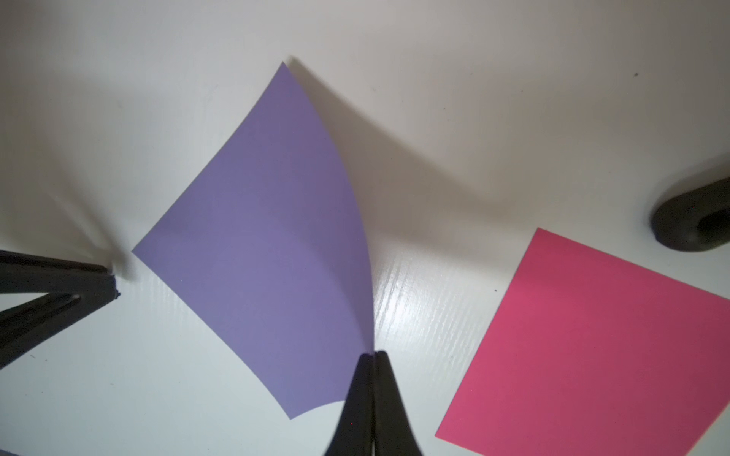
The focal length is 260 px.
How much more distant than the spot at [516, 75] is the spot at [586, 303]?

0.021m.

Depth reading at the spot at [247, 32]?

0.127m.

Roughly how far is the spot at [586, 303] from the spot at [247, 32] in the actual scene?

0.226m.

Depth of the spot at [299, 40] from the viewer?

0.126m.

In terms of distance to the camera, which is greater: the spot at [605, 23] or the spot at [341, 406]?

The spot at [341, 406].

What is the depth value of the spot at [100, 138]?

0.145m.

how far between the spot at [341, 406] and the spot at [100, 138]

0.211m.

